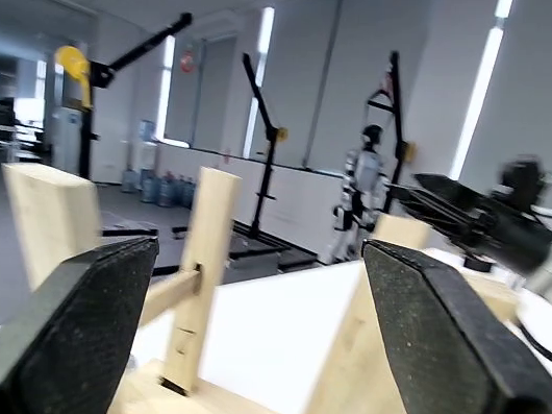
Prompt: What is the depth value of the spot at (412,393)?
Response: It's 68 mm away.

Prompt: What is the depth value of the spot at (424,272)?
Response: It's 69 mm away.

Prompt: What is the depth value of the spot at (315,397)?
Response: It's 241 mm away.

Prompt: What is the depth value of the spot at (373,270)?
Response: It's 91 mm away.

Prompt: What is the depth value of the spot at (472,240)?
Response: It's 299 mm away.

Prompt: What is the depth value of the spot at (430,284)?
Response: It's 65 mm away.

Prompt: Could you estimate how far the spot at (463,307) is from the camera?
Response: Roughly 60 mm.

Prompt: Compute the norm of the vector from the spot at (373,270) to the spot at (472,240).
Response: roughly 259 mm

